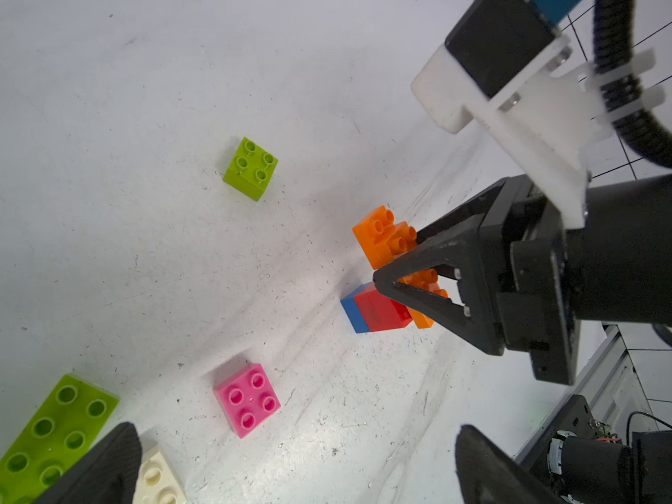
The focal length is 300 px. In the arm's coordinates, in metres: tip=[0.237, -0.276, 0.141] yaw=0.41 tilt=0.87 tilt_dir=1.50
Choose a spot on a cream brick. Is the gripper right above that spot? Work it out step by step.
Cream brick: at (153, 490)
Spot straight below the gripper: (214, 399)
Error right in the picture ~ -0.031 m
Error up in the picture ~ -0.040 m
Picture right, in the arm's axes = (cos(yaw), sin(yaw)) = (cos(0.41), sin(0.41)) = (0.917, 0.399)
Picture up, in the arm's axes = (-sin(yaw), cos(yaw)) = (-0.399, 0.917)
Move = error right * picture right + error up * picture up = -0.031 * (0.917, 0.399) + (-0.040) * (-0.399, 0.917) = (-0.012, -0.049) m
New position = tip + move = (0.237, -0.276) + (-0.012, -0.049) = (0.225, -0.325) m
Length of the move = sqrt((-0.012)**2 + (-0.049)**2) = 0.050 m
Lined up (within 0.02 m)? 0.050 >= 0.02, so no
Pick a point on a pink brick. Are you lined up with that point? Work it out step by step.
Pink brick: at (246, 399)
Spot straight below the gripper: (214, 399)
Error right in the picture ~ 0.018 m
Error up in the picture ~ 0.000 m
Picture right, in the arm's axes = (cos(yaw), sin(yaw)) = (cos(0.41), sin(0.41)) = (0.917, 0.399)
Picture up, in the arm's axes = (-sin(yaw), cos(yaw)) = (-0.399, 0.917)
Move = error right * picture right + error up * picture up = 0.018 * (0.917, 0.399) + 0.000 * (-0.399, 0.917) = (0.017, 0.007) m
New position = tip + move = (0.237, -0.276) + (0.017, 0.007) = (0.254, -0.269) m
Length of the move = sqrt(0.017**2 + 0.007**2) = 0.018 m
Lined up (within 0.02 m)? 0.018 < 0.02, so yes
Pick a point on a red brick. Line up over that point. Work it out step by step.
Red brick: at (381, 312)
Spot straight below the gripper: (214, 399)
Error right in the picture ~ 0.114 m
Error up in the picture ~ 0.054 m
Picture right, in the arm's axes = (cos(yaw), sin(yaw)) = (cos(0.41), sin(0.41)) = (0.917, 0.399)
Picture up, in the arm's axes = (-sin(yaw), cos(yaw)) = (-0.399, 0.917)
Move = error right * picture right + error up * picture up = 0.114 * (0.917, 0.399) + 0.054 * (-0.399, 0.917) = (0.083, 0.095) m
New position = tip + move = (0.237, -0.276) + (0.083, 0.095) = (0.320, -0.181) m
Length of the move = sqrt(0.083**2 + 0.095**2) = 0.126 m
Lined up to begin with (within 0.02 m)? 0.126 >= 0.02, so no
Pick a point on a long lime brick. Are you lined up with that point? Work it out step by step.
Long lime brick: at (42, 447)
Spot straight below the gripper: (214, 399)
Error right in the picture ~ -0.084 m
Error up in the picture ~ -0.017 m
Picture right, in the arm's axes = (cos(yaw), sin(yaw)) = (cos(0.41), sin(0.41)) = (0.917, 0.399)
Picture up, in the arm's axes = (-sin(yaw), cos(yaw)) = (-0.399, 0.917)
Move = error right * picture right + error up * picture up = -0.084 * (0.917, 0.399) + (-0.017) * (-0.399, 0.917) = (-0.070, -0.049) m
New position = tip + move = (0.237, -0.276) + (-0.070, -0.049) = (0.167, -0.325) m
Length of the move = sqrt((-0.070)**2 + (-0.049)**2) = 0.085 m
Lined up (within 0.02 m)? 0.085 >= 0.02, so no
